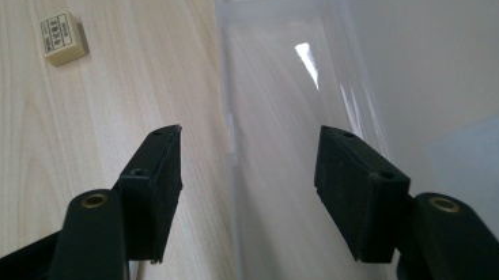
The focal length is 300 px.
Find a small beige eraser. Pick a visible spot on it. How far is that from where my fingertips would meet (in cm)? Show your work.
Where the fingertips would meet: at (243, 142), depth: about 11.2 cm
Small beige eraser: at (63, 41), depth: about 18.8 cm
Ahead = object depth - fingertip depth = 18.8 - 11.2 = 7.6 cm
Right of the fingertips: about -10.9 cm
Down from the fingertips: about -6.0 cm
Total distance = sqrt(ahead^2 + right^2 + down^2) = sqrt(7.6^2 + (-10.9)^2 + (-6.0)^2) = 14.6 cm
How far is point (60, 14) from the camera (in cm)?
19.7
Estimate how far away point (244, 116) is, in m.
0.172
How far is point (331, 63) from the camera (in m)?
0.180
